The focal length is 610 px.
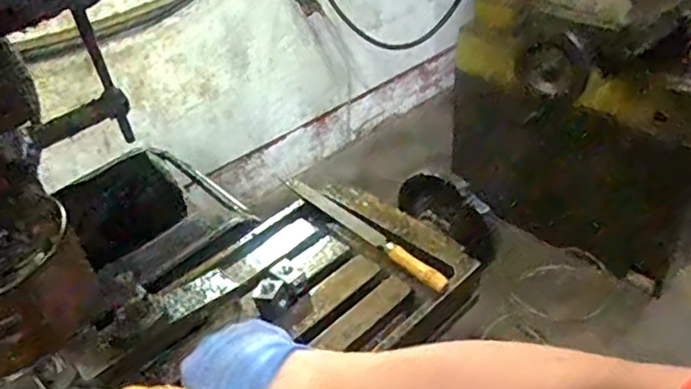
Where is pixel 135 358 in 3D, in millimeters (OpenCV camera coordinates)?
(-193, 151, 560)

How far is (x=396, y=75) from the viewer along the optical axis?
8.073 ft

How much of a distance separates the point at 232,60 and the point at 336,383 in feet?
5.297

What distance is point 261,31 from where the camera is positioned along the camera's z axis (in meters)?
1.899

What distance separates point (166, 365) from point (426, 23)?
2.104 meters

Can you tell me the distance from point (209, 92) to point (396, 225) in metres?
1.308

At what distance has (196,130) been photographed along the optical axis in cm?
188.4

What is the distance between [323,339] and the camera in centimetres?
59.7

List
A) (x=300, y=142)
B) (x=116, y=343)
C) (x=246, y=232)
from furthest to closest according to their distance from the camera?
(x=300, y=142) > (x=246, y=232) > (x=116, y=343)

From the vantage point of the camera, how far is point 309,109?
7.252 feet

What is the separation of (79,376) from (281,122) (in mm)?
1650

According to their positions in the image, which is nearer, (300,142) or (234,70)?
(234,70)

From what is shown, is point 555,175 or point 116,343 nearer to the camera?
point 116,343

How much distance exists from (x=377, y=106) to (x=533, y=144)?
1.122m

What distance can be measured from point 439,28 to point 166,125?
3.926ft

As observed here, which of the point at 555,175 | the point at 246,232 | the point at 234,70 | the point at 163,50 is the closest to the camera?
the point at 246,232

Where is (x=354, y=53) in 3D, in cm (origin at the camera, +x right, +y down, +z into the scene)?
(3.4, -51.4, 223.0)

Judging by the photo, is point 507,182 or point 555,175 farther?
point 507,182

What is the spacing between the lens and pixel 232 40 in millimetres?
1858

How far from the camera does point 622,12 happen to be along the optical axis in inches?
43.81

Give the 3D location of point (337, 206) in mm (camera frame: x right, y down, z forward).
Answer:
(-10, 14, 751)

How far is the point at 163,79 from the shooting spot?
5.748ft

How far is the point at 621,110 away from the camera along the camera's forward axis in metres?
1.239
